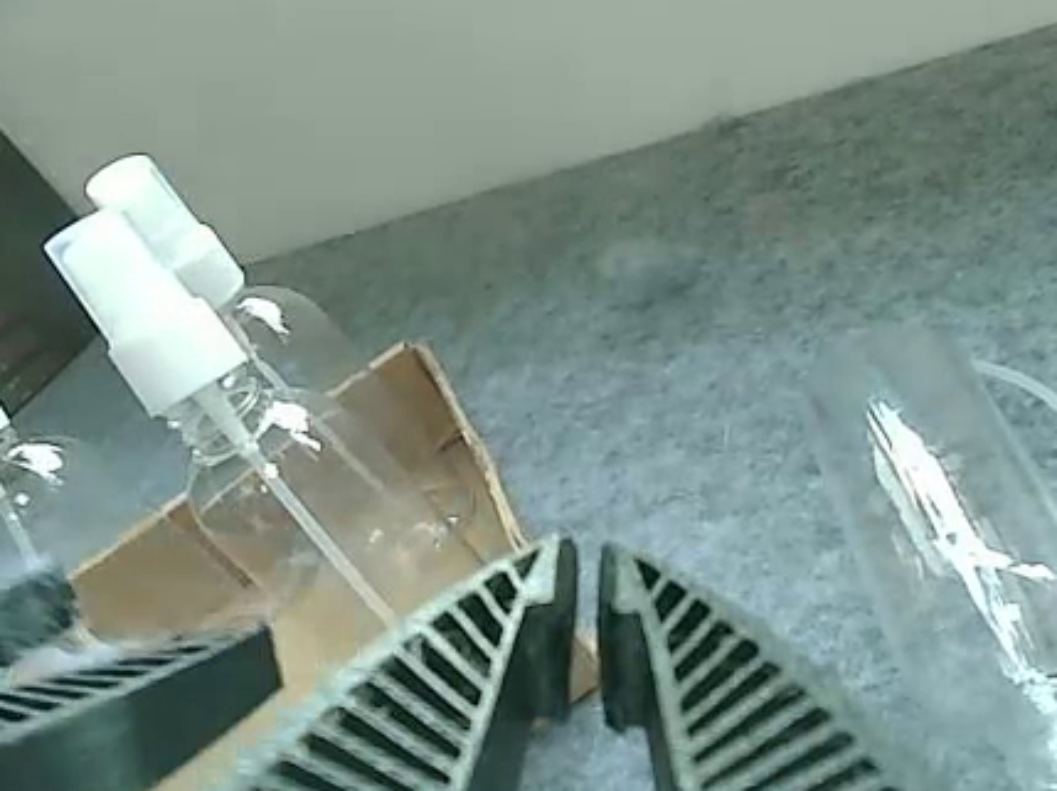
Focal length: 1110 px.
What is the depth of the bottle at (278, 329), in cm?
32.1
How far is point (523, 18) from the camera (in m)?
0.490
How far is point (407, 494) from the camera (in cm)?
27.6
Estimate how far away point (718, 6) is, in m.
0.454
